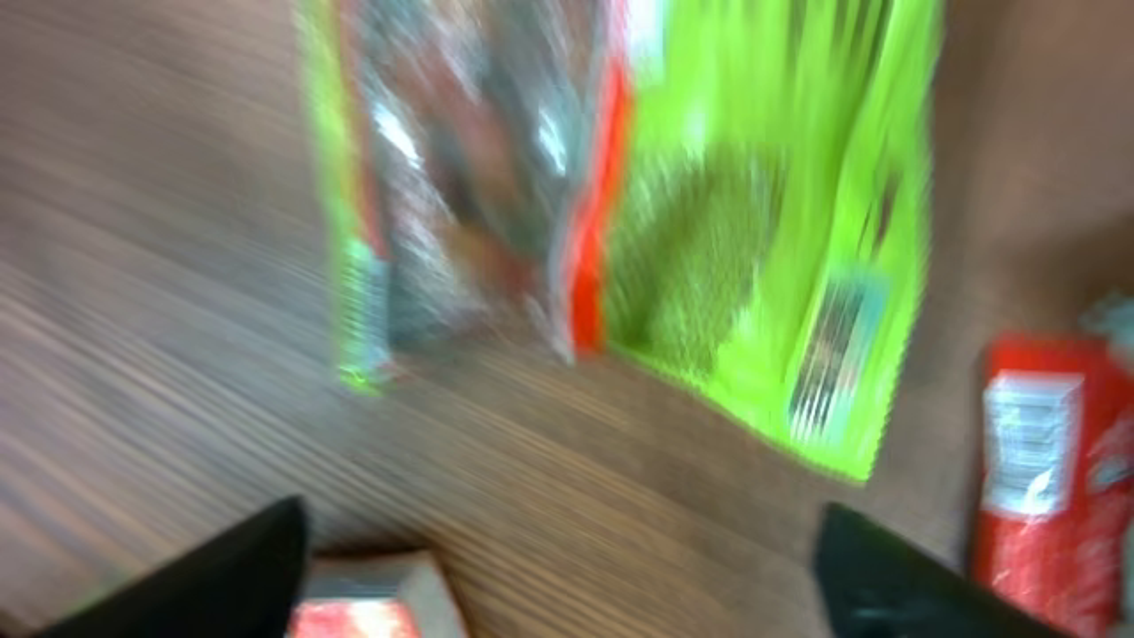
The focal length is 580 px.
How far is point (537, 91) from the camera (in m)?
0.16
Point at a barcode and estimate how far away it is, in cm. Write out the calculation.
Location: (1030, 399)
Endpoints: (1026, 515), (1034, 375)
Size in pixels = √((1034 − 1026)² + (515 − 375)²) = 140 px
True size ≈ 3.5 cm
Depth = focal length × true size ÷ size in pixels = 580 × 3.5 ÷ 140 = 14.5 cm
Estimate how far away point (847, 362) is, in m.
0.15
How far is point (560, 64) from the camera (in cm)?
15.4
